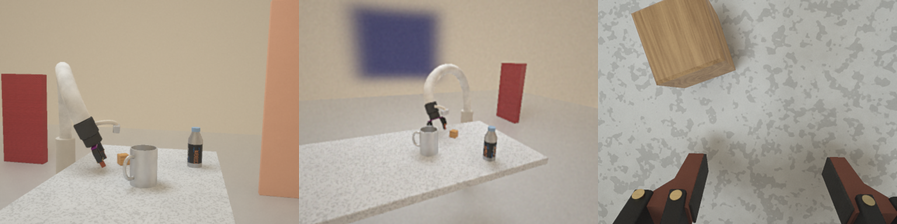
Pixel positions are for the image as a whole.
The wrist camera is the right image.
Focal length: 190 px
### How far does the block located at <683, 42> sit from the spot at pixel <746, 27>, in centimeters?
4.7 centimeters

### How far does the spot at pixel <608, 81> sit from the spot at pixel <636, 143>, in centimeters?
4.6 centimeters

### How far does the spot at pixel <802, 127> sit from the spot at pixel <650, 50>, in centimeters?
9.4 centimeters

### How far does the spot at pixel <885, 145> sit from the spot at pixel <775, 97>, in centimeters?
7.3 centimeters

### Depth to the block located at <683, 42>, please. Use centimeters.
8.5 centimeters

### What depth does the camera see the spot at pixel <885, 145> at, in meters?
0.114 meters

